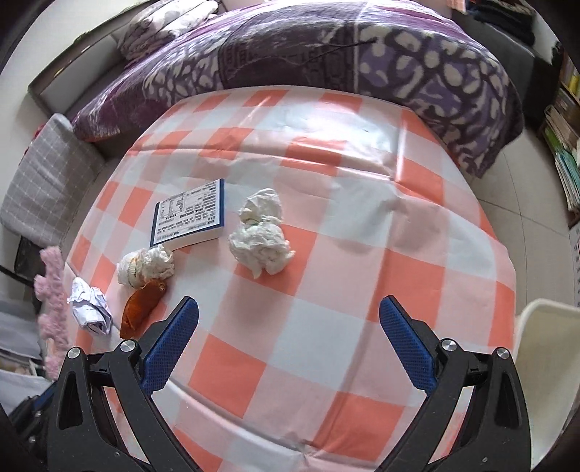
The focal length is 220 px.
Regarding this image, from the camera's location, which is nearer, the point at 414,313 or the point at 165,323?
the point at 165,323

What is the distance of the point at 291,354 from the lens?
15.0 cm

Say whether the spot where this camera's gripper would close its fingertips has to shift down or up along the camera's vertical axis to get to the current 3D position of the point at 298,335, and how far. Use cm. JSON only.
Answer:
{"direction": "down", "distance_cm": 3.6}

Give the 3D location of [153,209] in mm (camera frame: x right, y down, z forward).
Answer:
(-174, -36, 246)

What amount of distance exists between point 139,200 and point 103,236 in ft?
0.30

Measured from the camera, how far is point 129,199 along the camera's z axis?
26.9 cm

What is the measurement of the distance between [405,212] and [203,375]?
0.721ft

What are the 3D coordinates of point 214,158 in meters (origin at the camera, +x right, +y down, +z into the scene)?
(-0.090, -0.093, 0.242)

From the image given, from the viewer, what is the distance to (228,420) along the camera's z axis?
5.21 inches

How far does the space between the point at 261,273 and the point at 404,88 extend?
33.0 cm

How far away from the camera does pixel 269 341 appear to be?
158 mm

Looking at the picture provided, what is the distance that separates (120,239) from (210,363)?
0.694ft

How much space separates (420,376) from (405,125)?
27.5cm

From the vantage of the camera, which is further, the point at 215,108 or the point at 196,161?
the point at 215,108

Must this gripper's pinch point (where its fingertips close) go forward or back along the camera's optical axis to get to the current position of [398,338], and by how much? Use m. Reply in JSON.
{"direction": "back", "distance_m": 0.044}

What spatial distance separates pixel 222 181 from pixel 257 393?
0.19 metres

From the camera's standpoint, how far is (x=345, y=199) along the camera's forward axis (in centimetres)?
18.8

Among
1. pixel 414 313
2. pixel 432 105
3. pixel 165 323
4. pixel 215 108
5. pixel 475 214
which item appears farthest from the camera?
pixel 215 108

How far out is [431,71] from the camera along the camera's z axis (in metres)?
0.21

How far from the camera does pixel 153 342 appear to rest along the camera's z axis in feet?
0.23

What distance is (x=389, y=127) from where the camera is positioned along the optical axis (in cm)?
22.7

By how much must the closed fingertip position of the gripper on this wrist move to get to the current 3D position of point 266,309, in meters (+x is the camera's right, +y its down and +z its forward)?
(-0.020, 0.020, 0.039)

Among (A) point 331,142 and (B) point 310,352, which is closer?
(B) point 310,352

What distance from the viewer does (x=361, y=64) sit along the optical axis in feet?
0.84

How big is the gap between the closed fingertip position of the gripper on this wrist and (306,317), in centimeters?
4.0

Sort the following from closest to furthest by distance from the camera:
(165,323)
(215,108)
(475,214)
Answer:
(165,323) < (475,214) < (215,108)

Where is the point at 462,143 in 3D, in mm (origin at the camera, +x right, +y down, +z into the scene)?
(280, -152, 258)
